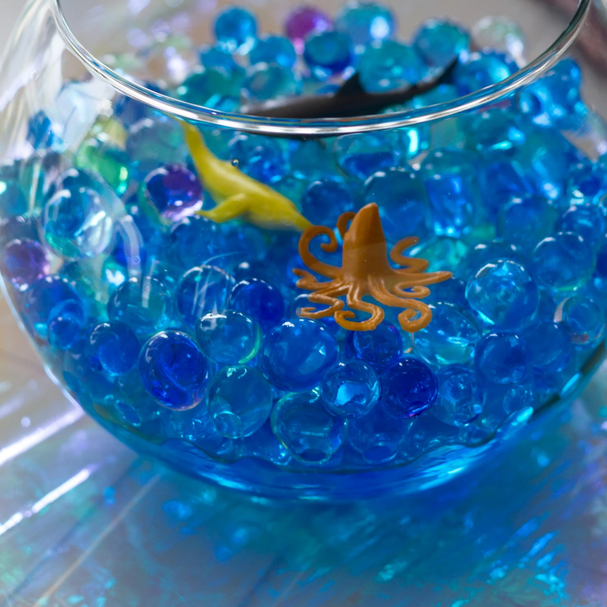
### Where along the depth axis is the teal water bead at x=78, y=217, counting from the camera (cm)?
41.9cm

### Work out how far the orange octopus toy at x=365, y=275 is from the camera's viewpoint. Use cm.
40.1cm

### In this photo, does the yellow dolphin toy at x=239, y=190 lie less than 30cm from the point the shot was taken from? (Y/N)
N

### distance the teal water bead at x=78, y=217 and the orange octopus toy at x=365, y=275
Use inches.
3.0in

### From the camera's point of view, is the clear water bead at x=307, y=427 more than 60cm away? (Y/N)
N

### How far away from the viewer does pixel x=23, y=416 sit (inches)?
18.2in

